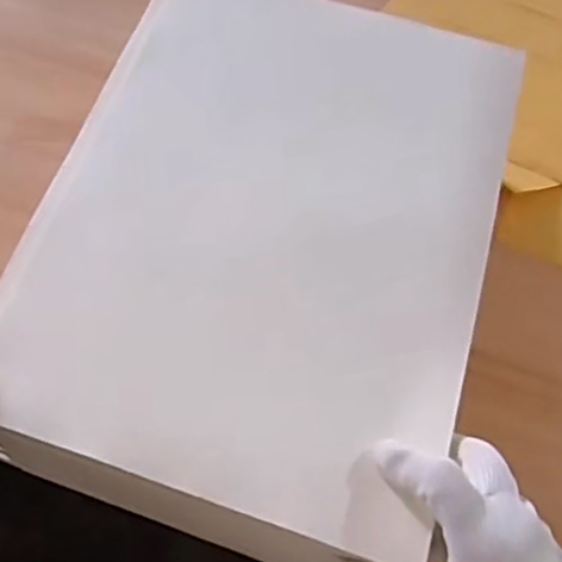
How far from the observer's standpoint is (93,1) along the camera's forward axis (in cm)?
72.9

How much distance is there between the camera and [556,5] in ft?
2.593

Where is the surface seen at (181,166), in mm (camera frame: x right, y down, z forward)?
(-67, -77, 476)

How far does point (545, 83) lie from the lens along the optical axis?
0.755 metres

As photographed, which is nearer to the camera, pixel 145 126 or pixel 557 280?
pixel 145 126

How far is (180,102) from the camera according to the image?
0.486 meters

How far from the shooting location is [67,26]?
2.349ft

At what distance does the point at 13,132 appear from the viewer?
0.660 meters

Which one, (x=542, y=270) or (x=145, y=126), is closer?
(x=145, y=126)

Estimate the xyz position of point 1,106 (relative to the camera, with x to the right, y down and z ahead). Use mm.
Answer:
(-269, -168, 671)

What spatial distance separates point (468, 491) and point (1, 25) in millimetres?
627

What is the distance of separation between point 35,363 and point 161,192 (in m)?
0.139

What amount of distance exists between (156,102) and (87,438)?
229 millimetres

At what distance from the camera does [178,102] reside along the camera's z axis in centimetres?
48.6

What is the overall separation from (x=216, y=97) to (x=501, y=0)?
17.53 inches

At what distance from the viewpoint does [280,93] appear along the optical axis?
0.499 meters

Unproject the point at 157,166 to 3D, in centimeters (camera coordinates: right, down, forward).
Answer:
(-8.2, -7.6, 47.2)

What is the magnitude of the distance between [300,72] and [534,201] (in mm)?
273

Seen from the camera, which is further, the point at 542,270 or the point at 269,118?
the point at 542,270

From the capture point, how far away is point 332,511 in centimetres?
38.8
